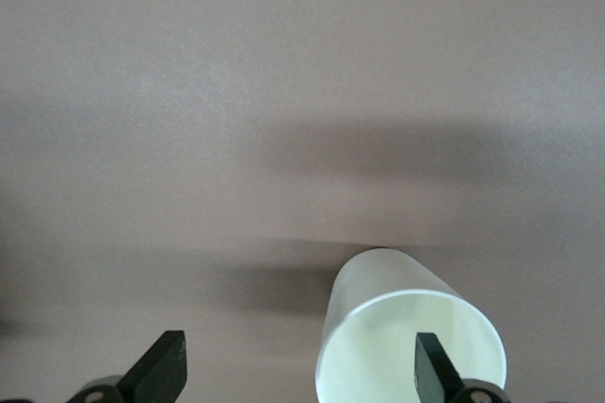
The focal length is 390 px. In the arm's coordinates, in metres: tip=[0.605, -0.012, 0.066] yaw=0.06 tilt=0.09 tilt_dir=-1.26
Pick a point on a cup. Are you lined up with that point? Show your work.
Cup: at (358, 388)
Where the gripper would land: (304, 289)
Offset right in the picture ≈ 0.026 m
Offset up in the picture ≈ -0.029 m
Picture right, in the arm's axes = (cos(yaw), sin(yaw)) = (cos(0.06), sin(0.06)) = (0.998, 0.060)
Picture up, in the arm's axes = (-sin(yaw), cos(yaw)) = (-0.060, 0.998)
Move = offset right · picture right + offset up · picture up = 0.026 · (0.998, 0.060) + (-0.029) · (-0.060, 0.998) = (0.028, -0.027) m
New position = tip + move = (0.605, -0.012) + (0.028, -0.027) = (0.633, -0.039) m
Distance to move = √(0.028² + (-0.027)²) = 0.039 m
Lined up (within 0.02 m)? 0.039 ≥ 0.02, so no
